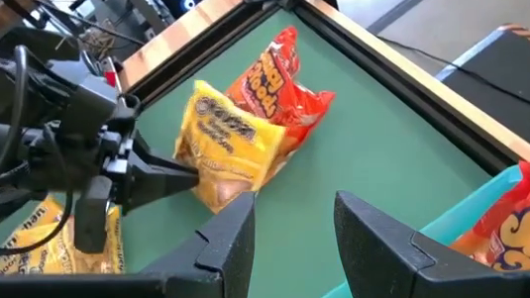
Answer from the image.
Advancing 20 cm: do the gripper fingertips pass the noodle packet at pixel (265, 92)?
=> Nope.
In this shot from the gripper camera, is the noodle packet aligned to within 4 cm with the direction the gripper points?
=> Yep.
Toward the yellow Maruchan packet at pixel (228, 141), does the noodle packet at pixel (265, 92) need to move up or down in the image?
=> Down.
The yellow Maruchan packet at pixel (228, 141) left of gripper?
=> Yep.
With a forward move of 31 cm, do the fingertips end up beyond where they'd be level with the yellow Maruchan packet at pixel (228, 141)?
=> Yep.
